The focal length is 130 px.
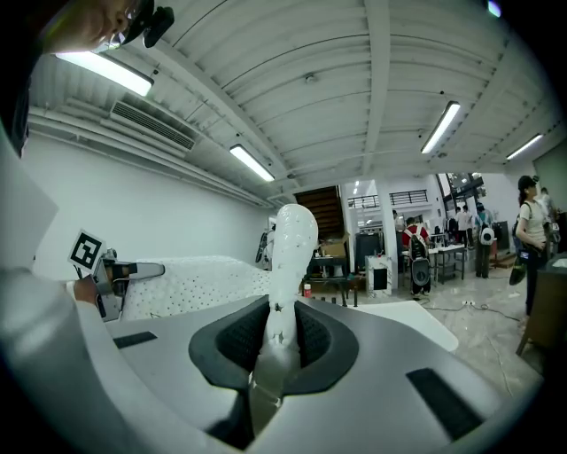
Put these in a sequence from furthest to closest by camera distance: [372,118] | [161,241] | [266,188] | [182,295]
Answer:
[266,188] > [161,241] > [372,118] > [182,295]

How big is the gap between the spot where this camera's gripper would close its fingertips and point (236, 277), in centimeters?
28.4

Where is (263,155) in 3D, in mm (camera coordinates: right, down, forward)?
(-351, -1351, 2296)

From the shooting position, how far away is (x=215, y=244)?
274.3 cm

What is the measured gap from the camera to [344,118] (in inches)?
58.27

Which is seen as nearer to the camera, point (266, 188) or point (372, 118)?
point (372, 118)

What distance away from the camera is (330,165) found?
8.926 feet

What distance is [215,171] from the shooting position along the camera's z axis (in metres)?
2.60

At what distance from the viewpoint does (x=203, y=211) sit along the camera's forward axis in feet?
8.35

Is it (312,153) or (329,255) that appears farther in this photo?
(329,255)

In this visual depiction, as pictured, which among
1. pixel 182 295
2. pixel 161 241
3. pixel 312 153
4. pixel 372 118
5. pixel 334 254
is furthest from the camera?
pixel 334 254

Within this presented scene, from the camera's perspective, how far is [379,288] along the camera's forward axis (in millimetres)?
2069

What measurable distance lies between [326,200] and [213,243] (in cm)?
326.4

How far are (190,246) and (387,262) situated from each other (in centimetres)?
369.7

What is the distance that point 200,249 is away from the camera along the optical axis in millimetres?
2394

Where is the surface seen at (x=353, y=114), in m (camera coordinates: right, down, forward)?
(0.985, -1.567, 1.389)

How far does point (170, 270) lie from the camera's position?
0.24m

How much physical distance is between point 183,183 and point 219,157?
846 millimetres

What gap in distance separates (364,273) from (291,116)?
332.1 centimetres

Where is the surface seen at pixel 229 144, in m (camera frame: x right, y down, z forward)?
(-0.854, -1.371, 1.888)

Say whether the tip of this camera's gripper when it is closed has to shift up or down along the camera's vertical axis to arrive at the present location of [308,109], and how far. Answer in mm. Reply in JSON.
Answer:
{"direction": "up", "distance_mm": 1584}

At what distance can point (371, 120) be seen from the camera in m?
1.36

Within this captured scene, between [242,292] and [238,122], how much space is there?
1.81 m

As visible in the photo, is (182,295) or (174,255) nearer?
(182,295)

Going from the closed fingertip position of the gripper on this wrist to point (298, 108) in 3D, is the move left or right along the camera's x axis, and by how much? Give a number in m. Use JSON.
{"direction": "right", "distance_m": 0.206}

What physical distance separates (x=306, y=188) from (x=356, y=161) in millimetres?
1356

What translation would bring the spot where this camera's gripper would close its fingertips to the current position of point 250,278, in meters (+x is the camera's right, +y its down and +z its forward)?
(-0.087, 0.095, 0.267)
